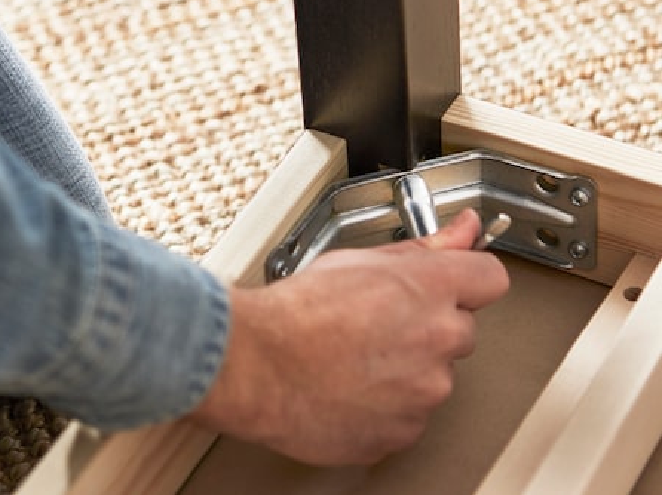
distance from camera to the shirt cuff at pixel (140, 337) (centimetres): 87.5
